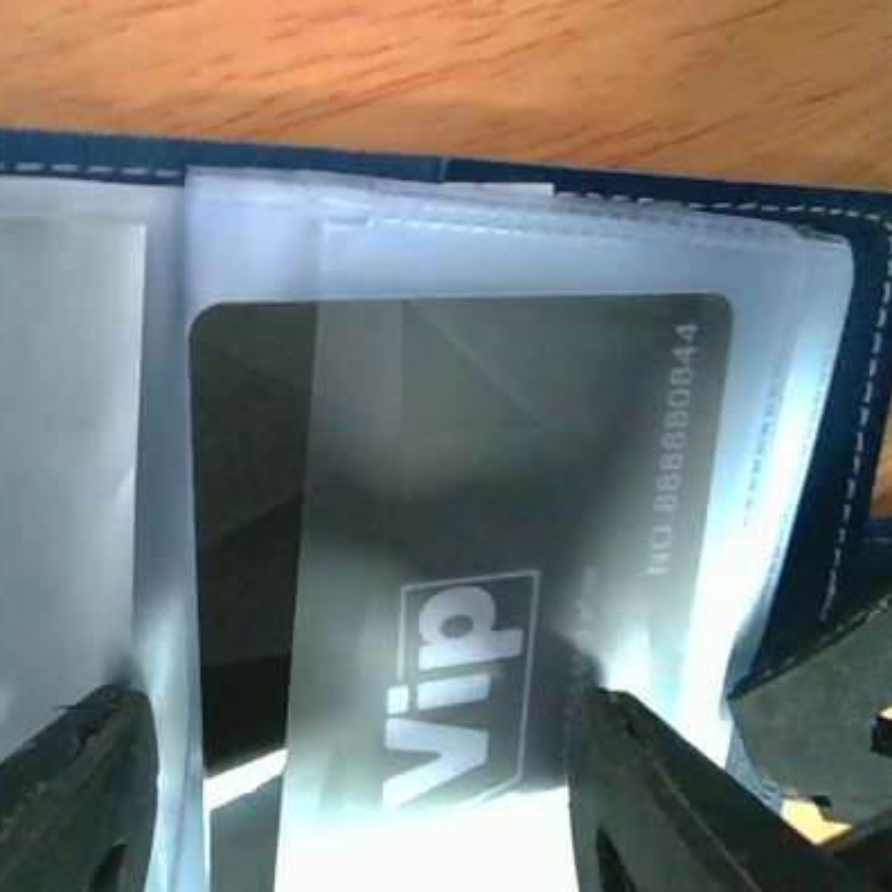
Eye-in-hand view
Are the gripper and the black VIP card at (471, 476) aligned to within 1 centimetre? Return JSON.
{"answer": false}

